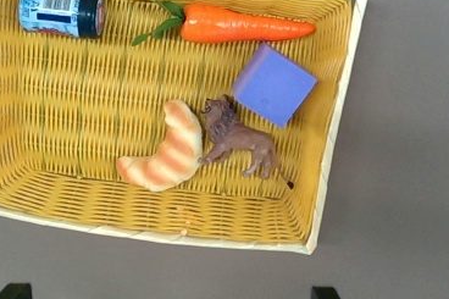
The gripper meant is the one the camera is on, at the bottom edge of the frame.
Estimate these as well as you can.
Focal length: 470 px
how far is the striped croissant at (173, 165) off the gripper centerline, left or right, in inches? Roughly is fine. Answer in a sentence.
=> The sideways correction needed to align the end effector with the striped croissant at (173, 165) is 1 inch left.
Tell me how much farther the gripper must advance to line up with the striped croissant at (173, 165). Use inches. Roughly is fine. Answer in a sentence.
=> The approach depth from the fingertips to the striped croissant at (173, 165) is about 14 inches.
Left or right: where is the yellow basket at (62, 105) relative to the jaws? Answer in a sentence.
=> Relative to the gripper, the yellow basket at (62, 105) is on the left.
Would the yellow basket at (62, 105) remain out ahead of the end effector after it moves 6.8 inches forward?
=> Yes
